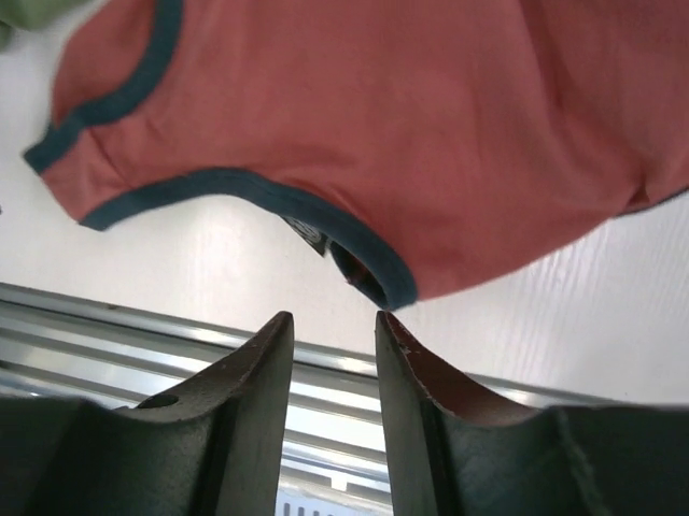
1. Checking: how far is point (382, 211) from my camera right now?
approximately 22.3 cm
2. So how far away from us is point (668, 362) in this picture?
approximately 22.8 cm
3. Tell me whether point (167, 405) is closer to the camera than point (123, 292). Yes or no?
yes
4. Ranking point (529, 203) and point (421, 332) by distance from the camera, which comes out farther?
point (421, 332)
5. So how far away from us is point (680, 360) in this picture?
approximately 22.6 cm
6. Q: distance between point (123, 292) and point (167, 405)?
approximately 26.5 cm
